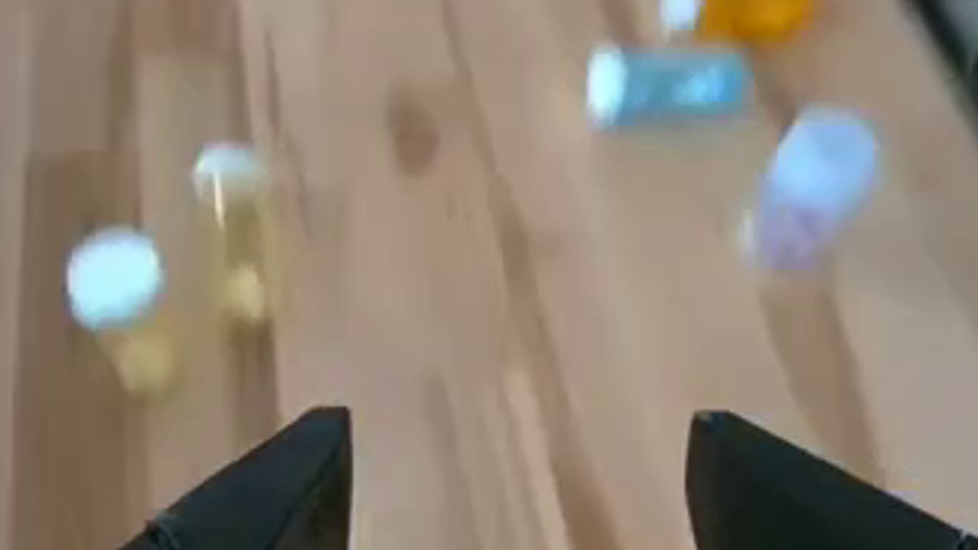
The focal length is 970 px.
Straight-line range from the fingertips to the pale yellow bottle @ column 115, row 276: 20.2 centimeters.
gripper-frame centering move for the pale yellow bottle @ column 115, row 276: 10.7 centimeters to the left; 3.6 centimeters down.
